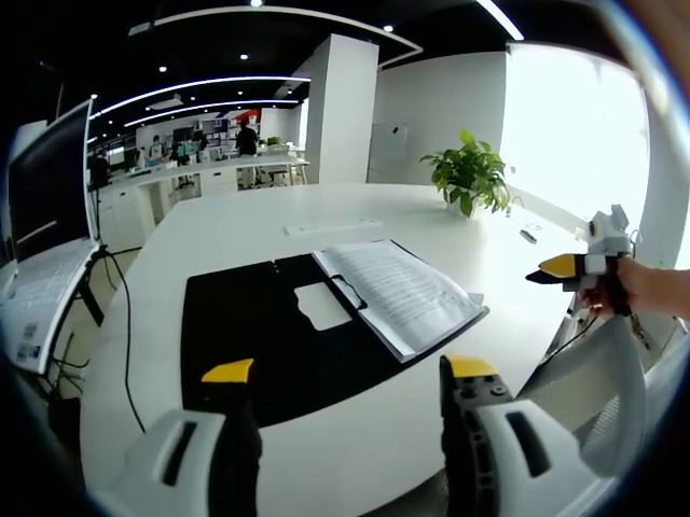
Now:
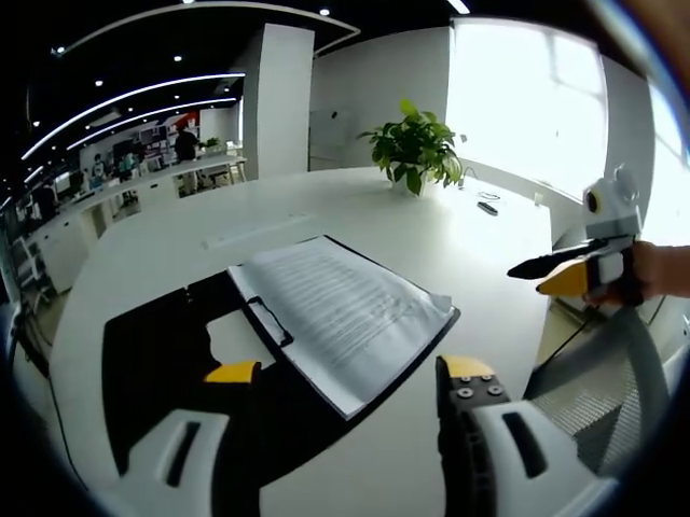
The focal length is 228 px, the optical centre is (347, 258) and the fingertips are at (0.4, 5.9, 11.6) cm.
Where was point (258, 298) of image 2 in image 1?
[339, 276]
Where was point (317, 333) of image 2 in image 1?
[386, 303]
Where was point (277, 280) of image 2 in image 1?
[355, 265]
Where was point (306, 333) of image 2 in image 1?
[378, 302]
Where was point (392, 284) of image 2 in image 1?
[441, 281]
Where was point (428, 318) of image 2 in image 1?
[465, 306]
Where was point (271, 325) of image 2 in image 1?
[350, 295]
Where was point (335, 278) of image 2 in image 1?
[400, 270]
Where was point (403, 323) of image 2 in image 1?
[447, 307]
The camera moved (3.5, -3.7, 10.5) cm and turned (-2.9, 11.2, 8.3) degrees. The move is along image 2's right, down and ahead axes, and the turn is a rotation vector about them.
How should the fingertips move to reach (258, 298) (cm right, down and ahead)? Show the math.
In image 1: (339, 276)
Lens distortion: too large to triangulate
Estimated depth ≈ 29.3 cm
Right of the camera ≈ -12.3 cm
Down from the camera ≈ 5.6 cm
Offset = (right, down, depth) - fingertips = (-12.3, 5.6, 29.3) - (0.4, 5.9, 11.6) = (-12.7, -0.3, 17.7) cm
Would the fingertips close on that exact spot? no
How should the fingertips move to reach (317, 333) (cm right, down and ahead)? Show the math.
In image 1: (386, 303)
Lens distortion: small
With the camera's turn undone = (386, 303) rotated by (2.9, -11.2, -8.3) degrees = (346, 288)
Disparity in y = 288 - 333 = -45 px
Pixels from centre = 288 - 258 = 30 px
Depth = (focal length * move down - pixels from centre * move ahead) / disparity = (228 * (-3.7) - 30 * 10.5) / (-45) = (-843.6 - 315) / (-45) = -1158.6 / (-45) = 25.7 cm
Right of the camera ≈ -3.6 cm
Down from the camera ≈ 8.9 cm
Offset = (right, down, depth) - fingertips = (-3.6, 8.9, 25.7) - (0.4, 5.9, 11.6) = (-4.0, 3.0, 14.1) cm
Would the fingertips close on that exact spot? no
